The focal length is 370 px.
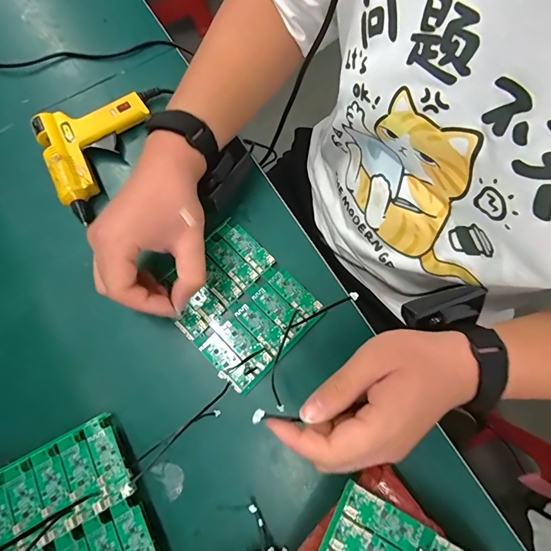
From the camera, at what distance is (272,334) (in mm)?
376

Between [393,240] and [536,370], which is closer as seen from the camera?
[536,370]

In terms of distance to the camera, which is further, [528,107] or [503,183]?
[503,183]

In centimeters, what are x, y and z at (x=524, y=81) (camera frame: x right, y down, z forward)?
(14.1, -11.0, 19.7)

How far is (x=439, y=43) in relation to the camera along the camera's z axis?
0.722 feet

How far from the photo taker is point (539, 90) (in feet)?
0.632

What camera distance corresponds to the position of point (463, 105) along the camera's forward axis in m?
0.236

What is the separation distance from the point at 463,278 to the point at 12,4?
673mm

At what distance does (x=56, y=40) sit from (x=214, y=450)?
1.754 ft

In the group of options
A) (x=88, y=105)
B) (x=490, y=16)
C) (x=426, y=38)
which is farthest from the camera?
(x=88, y=105)

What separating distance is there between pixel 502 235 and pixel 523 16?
0.149 meters

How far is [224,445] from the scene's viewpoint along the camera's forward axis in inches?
14.21

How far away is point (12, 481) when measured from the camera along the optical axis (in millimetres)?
335

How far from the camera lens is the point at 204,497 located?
351 millimetres

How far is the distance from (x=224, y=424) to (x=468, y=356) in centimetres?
22.9

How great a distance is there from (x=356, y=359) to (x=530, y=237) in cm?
15.2

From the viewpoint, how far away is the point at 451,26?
0.210 m

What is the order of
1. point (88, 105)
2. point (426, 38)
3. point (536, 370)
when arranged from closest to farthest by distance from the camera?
point (426, 38), point (536, 370), point (88, 105)

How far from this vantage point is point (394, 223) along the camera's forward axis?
386mm

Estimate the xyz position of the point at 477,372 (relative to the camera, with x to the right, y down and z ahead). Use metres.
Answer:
(0.153, 0.073, 0.276)

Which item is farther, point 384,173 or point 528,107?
point 384,173

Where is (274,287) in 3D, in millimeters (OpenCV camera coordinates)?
(0, 12, 387)

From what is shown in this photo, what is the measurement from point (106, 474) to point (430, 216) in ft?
1.232
